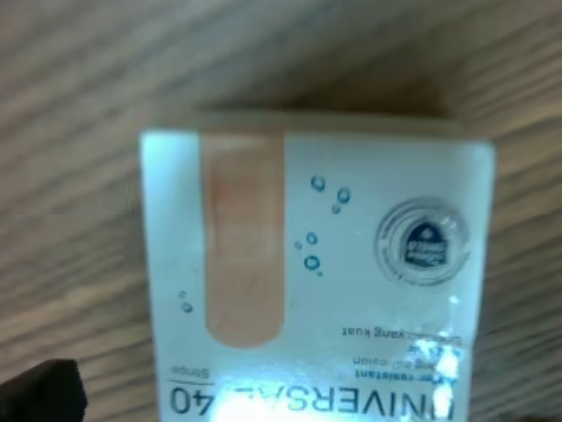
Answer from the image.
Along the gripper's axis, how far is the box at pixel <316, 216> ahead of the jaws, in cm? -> 4.0 centimetres
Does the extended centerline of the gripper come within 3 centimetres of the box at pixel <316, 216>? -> Yes
